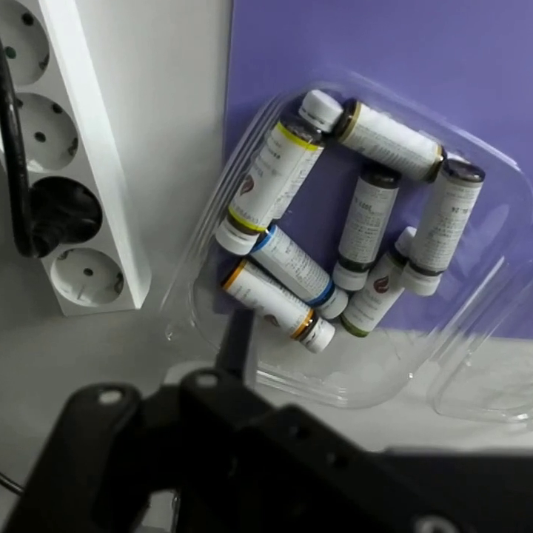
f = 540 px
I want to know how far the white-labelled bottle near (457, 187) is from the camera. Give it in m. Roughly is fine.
0.29 m
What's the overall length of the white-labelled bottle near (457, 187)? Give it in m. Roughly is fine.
0.08 m
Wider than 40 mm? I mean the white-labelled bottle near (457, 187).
No
